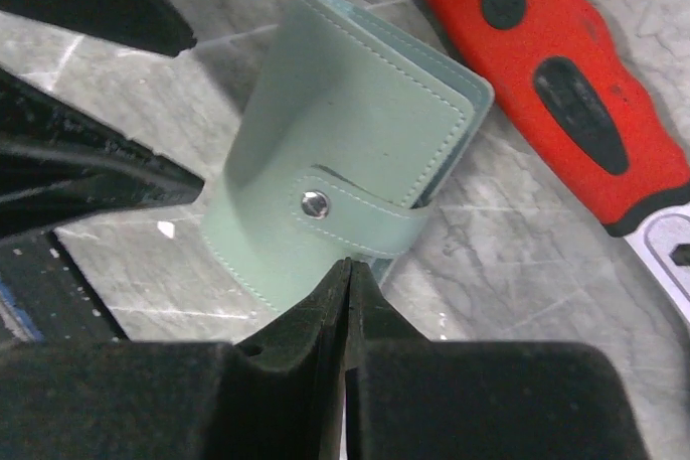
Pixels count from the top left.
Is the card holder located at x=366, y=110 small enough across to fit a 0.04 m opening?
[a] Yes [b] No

b

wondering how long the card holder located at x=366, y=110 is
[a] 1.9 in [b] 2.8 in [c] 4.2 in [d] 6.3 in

c

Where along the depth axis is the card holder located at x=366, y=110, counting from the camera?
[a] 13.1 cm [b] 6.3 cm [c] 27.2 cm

a

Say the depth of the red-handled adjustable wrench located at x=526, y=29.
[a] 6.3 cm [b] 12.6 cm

b

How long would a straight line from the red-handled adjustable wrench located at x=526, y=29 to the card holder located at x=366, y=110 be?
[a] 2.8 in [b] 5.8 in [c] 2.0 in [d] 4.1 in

c

